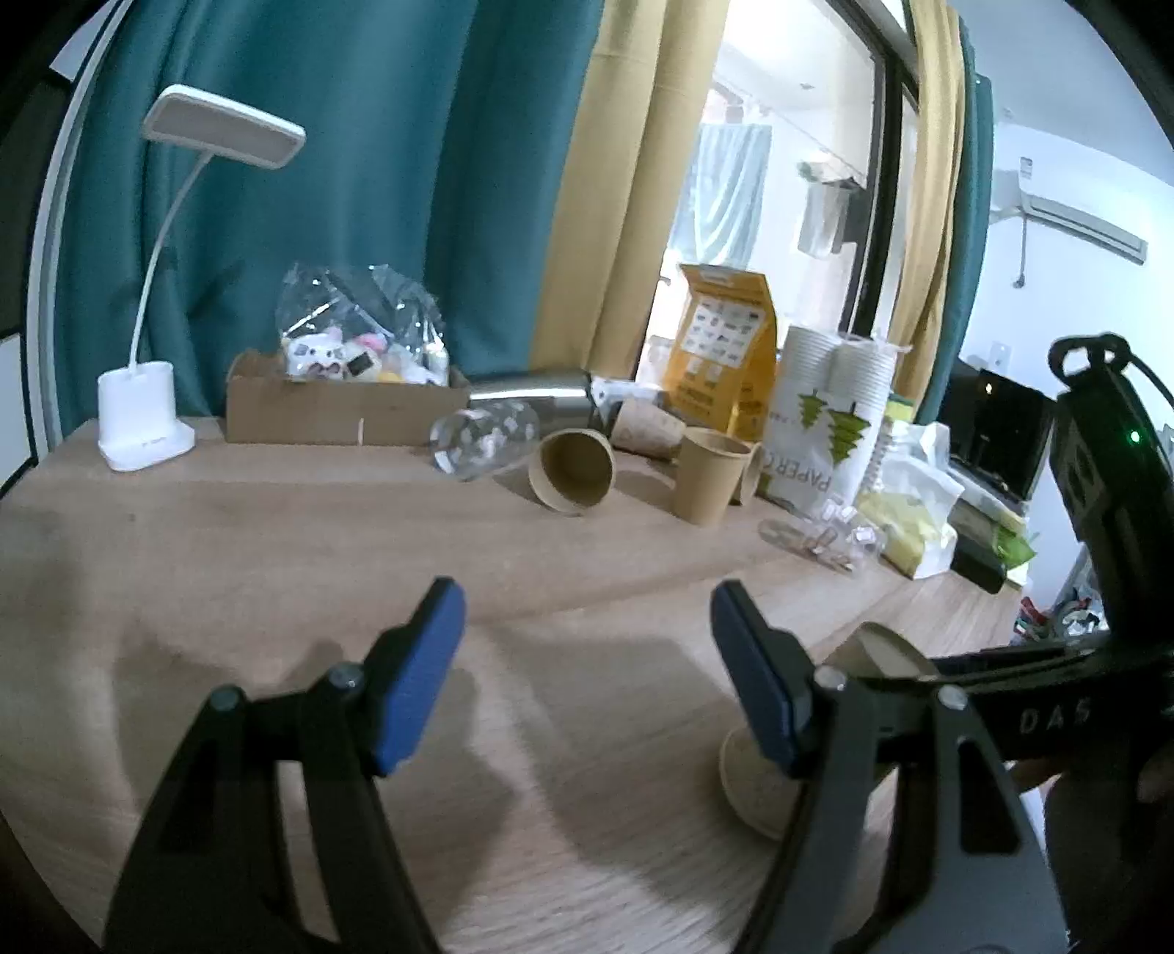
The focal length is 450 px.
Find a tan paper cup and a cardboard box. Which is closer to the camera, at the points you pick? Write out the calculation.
Tan paper cup: at (572, 465), depth ≈ 41.4 cm
Cardboard box: at (271, 409), depth ≈ 34.9 cm
Compare the depths: 34.9 < 41.4
Closer: cardboard box
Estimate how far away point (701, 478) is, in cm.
40.1
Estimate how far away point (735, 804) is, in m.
0.14
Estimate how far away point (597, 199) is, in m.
0.45
